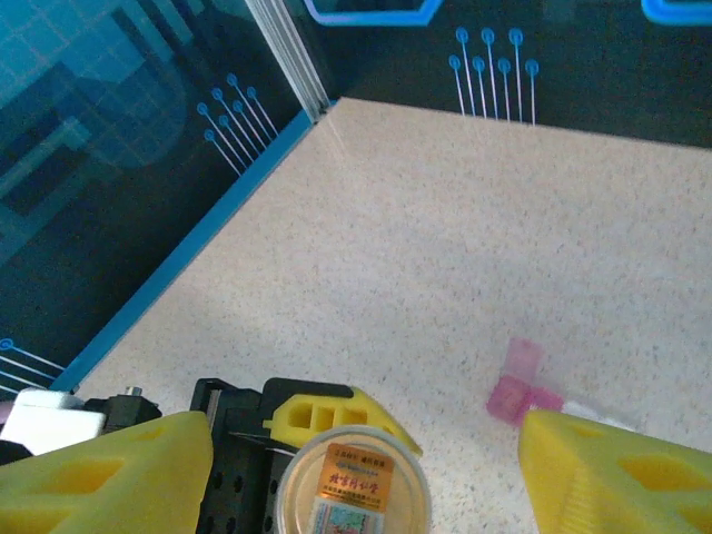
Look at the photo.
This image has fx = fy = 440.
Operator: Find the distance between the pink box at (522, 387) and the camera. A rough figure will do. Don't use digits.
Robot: thirty-nine centimetres
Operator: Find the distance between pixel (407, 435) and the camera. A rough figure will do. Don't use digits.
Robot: nineteen centimetres
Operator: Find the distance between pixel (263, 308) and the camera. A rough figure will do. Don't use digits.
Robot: fifty-nine centimetres
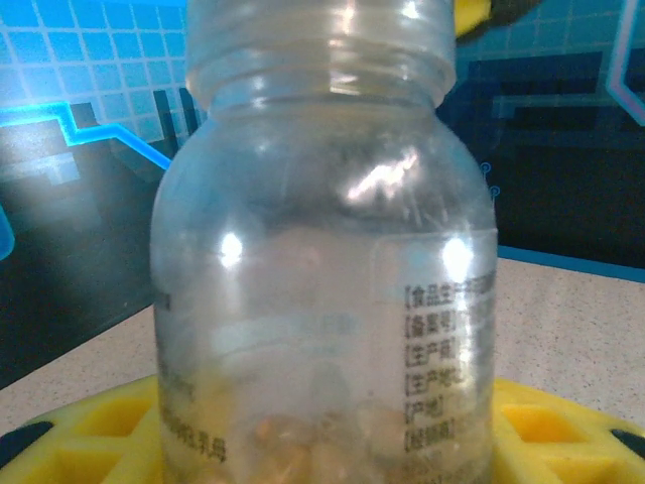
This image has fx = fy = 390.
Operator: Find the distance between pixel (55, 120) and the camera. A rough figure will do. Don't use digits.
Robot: forty-five centimetres
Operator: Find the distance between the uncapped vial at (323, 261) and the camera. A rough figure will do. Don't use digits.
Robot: five centimetres
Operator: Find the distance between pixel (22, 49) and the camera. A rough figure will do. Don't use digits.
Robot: forty-two centimetres
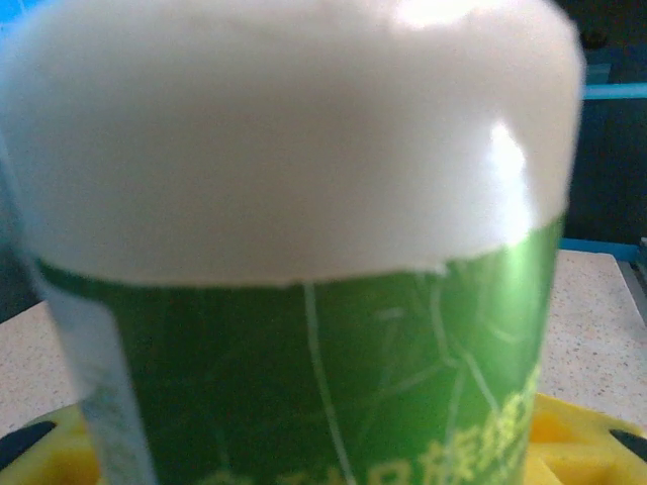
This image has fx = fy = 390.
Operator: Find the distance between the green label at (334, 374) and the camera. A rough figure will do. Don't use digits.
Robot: five centimetres
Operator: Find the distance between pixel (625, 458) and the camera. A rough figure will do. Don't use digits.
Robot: five centimetres
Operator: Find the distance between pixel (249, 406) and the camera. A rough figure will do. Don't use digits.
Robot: five centimetres
